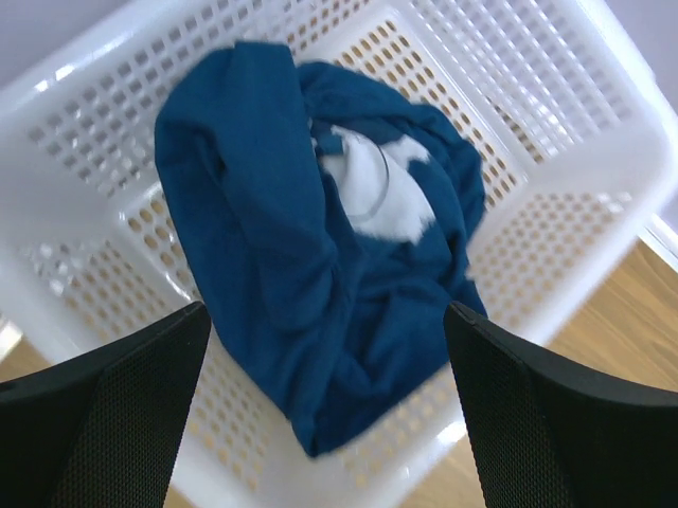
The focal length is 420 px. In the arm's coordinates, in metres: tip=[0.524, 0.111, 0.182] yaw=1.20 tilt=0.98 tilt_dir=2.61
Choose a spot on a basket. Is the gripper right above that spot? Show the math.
Basket: pixel (542, 79)
Going straight down, the gripper lands at: (295, 305)
Offset right in the picture ≈ 0.171 m
Offset up in the picture ≈ 0.154 m
Picture right, in the arm's axes = (cos(yaw), sin(yaw)) = (cos(1.20), sin(1.20)) = (0.362, 0.932)
Picture up, in the arm's axes = (-sin(yaw), cos(yaw)) = (-0.932, 0.362)
Move = offset right × picture right + offset up × picture up = 0.171 × (0.362, 0.932) + 0.154 × (-0.932, 0.362) = (-0.082, 0.215) m
New position = tip + move = (0.524, 0.111) + (-0.082, 0.215) = (0.442, 0.326) m
Length of the move = √((-0.082)² + 0.215²) = 0.230 m
Lined up (within 0.02 m)? 0.230 ≥ 0.02, so no
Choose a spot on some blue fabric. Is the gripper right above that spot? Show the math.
Blue fabric: pixel (328, 311)
Going straight down, the gripper lands at: (295, 305)
Offset right in the picture ≈ 0.020 m
Offset up in the picture ≈ -0.004 m
Picture right, in the arm's axes = (cos(yaw), sin(yaw)) = (cos(1.20), sin(1.20)) = (0.362, 0.932)
Picture up, in the arm's axes = (-sin(yaw), cos(yaw)) = (-0.932, 0.362)
Move = offset right × picture right + offset up × picture up = 0.020 × (0.362, 0.932) + (-0.004) × (-0.932, 0.362) = (0.011, 0.017) m
New position = tip + move = (0.524, 0.111) + (0.011, 0.017) = (0.535, 0.128) m
Length of the move = √(0.011² + 0.017²) = 0.02025 m
Lined up (within 0.02 m)? 0.02025 ≥ 0.02, so no
